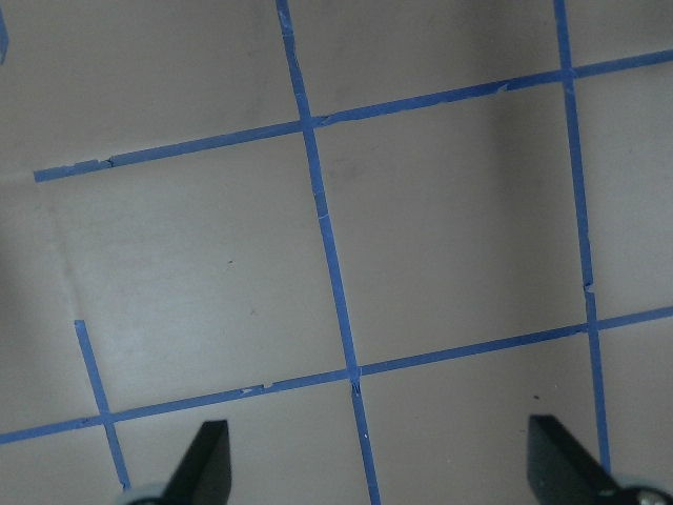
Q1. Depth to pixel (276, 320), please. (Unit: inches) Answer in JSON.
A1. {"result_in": 18.5}

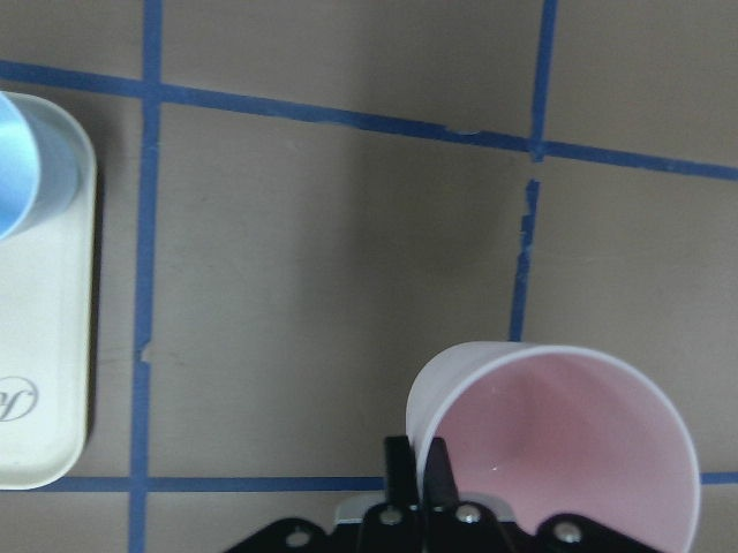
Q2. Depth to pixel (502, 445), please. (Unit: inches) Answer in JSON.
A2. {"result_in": 9.2}

